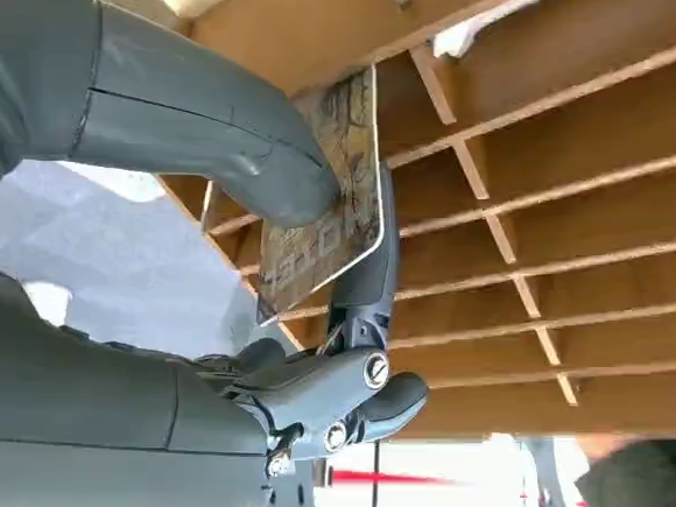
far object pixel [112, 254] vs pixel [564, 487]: pixel [564, 487]
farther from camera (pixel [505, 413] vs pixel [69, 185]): pixel [69, 185]
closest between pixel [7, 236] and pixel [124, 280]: pixel [7, 236]
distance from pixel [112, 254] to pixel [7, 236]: 44 centimetres
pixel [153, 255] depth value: 223 centimetres
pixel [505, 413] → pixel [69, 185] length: 180 centimetres
